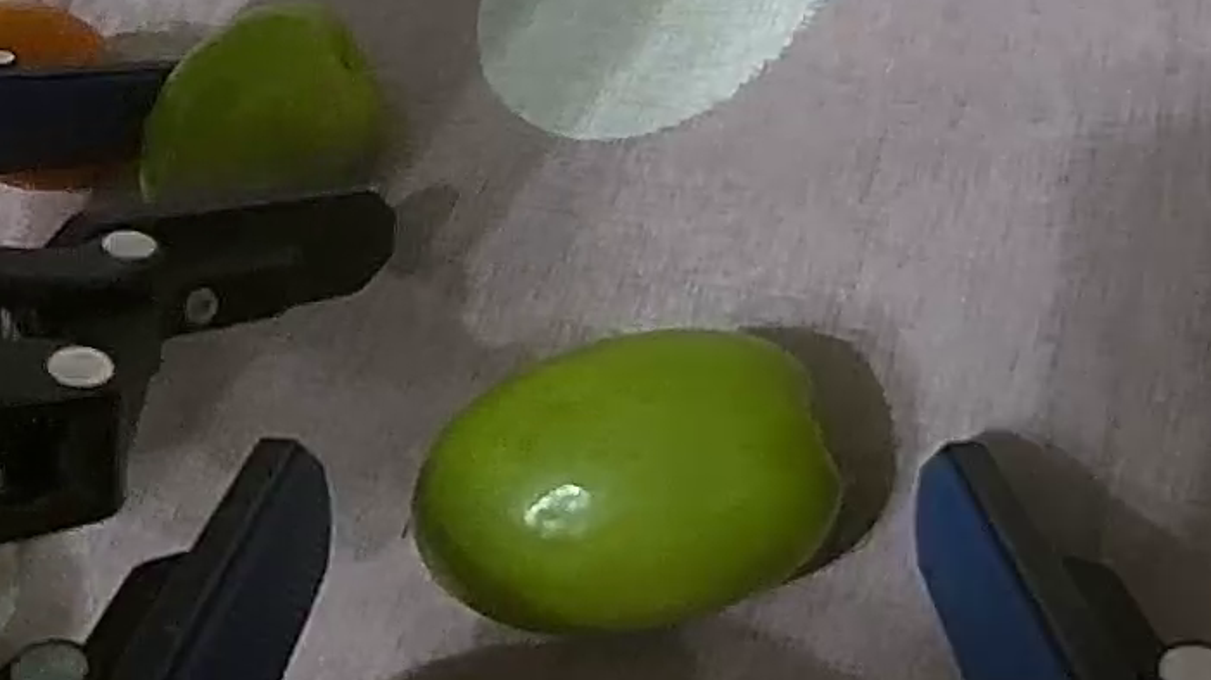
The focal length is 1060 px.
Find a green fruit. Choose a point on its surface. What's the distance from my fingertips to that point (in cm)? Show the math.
Where the fingertips would meet: pixel (643, 480), depth ≈ 12.9 cm
Green fruit: pixel (652, 475), depth ≈ 10.9 cm
Ahead = object depth - fingertip depth = 10.9 - 12.9 = -2.0 cm
Right of the fingertips ≈ 0.1 cm
Down from the fingertips ≈ -0.6 cm
Distance = √(ahead² + right² + down²) = √((-2.0)² + 0.1² + (-0.6)²) = 2.1 cm
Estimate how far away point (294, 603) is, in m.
0.100
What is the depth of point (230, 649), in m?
0.082
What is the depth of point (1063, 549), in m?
0.110
